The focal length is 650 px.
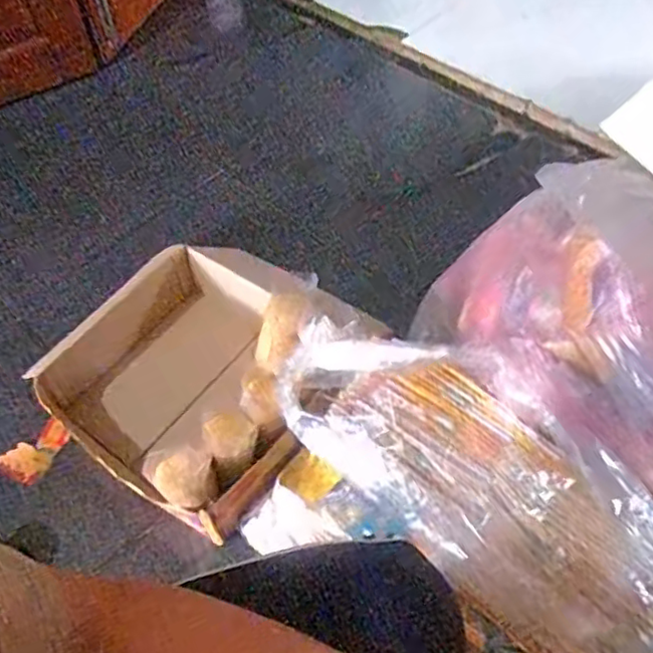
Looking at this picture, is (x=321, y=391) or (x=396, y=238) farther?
(x=396, y=238)

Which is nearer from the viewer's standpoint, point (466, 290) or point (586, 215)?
point (586, 215)

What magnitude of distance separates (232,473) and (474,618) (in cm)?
32.1

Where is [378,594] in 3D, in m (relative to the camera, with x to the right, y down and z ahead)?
(0.033, 0.175, 0.423)

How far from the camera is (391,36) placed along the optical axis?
165.5 centimetres

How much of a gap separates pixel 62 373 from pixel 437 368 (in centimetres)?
62.9

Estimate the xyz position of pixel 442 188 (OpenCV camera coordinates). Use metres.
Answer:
(0.244, -0.293, 1.417)

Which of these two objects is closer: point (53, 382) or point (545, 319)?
point (545, 319)

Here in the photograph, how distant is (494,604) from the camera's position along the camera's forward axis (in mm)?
697

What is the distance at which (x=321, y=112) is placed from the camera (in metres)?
1.465

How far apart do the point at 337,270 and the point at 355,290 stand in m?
0.062

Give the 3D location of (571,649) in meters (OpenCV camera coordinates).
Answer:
(0.241, 0.321, 0.657)

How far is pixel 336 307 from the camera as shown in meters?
0.885

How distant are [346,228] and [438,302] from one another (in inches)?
20.49

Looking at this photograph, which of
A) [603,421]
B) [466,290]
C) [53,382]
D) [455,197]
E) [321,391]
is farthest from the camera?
[455,197]

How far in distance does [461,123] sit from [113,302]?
33.52 inches

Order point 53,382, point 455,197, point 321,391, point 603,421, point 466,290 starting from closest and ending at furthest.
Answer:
point 603,421, point 321,391, point 466,290, point 53,382, point 455,197

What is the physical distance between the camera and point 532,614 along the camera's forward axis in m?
0.681

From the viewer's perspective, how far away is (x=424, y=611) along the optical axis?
420 mm

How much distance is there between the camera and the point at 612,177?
0.713 metres

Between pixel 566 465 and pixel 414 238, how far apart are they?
32.20 inches

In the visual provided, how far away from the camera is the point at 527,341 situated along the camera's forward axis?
74.9 cm

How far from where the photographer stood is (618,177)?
27.62 inches
